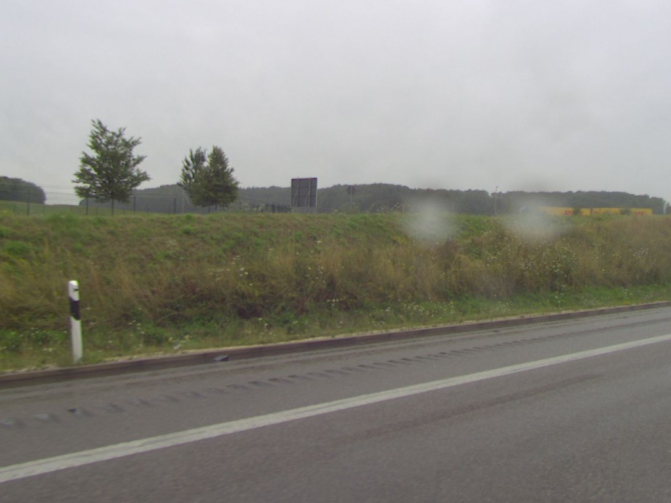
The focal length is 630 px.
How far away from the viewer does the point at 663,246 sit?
34.0 meters

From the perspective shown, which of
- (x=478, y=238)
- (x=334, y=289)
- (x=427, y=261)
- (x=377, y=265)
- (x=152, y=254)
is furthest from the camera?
(x=478, y=238)

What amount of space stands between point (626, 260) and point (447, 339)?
19.8 m

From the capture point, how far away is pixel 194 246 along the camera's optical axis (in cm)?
1453

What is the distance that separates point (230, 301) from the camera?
13039 millimetres

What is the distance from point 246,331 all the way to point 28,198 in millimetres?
18748

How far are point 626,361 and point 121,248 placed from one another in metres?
9.69

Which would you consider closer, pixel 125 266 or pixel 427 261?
pixel 125 266

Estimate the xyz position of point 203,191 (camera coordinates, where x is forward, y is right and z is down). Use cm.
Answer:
(4193, -894, -393)

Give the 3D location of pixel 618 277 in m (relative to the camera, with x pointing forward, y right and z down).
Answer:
(25.59, 11.19, 0.99)

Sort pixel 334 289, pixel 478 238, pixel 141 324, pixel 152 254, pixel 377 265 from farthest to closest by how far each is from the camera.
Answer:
pixel 478 238 → pixel 377 265 → pixel 334 289 → pixel 152 254 → pixel 141 324

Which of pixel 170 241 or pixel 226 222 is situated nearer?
pixel 170 241

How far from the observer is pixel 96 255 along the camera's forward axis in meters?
12.6

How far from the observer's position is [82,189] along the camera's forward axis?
33.8 metres

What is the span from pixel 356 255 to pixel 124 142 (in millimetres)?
21912

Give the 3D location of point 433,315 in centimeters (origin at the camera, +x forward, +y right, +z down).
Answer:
(1611, 247, 158)

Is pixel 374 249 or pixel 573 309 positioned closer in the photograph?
pixel 573 309

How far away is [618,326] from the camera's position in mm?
13564

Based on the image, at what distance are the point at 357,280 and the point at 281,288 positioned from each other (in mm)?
2851

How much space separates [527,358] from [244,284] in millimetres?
6380

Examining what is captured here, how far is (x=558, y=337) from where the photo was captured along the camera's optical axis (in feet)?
38.0

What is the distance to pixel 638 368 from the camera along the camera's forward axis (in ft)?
28.4

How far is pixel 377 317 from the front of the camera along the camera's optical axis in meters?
15.1
